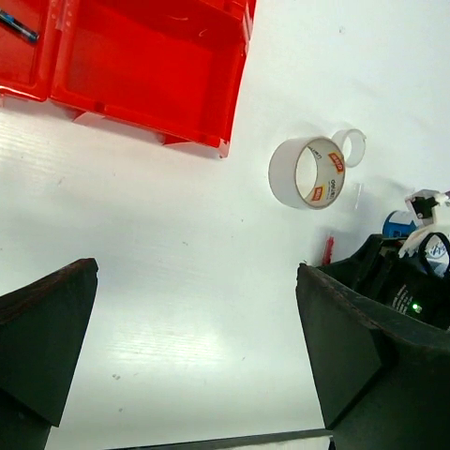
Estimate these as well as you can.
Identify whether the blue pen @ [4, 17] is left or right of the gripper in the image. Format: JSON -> {"estimate": "left"}
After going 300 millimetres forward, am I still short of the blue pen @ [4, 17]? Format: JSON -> {"estimate": false}
